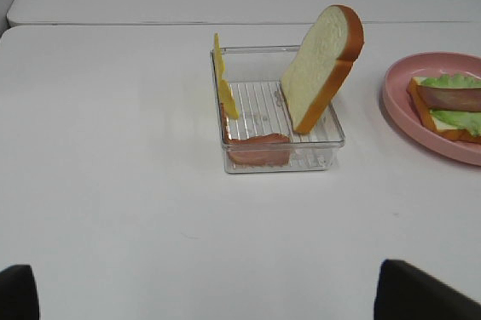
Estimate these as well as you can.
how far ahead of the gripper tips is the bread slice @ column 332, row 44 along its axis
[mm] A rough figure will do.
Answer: Approximately 384 mm
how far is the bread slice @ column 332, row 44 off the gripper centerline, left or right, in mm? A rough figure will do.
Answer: Right by 143 mm
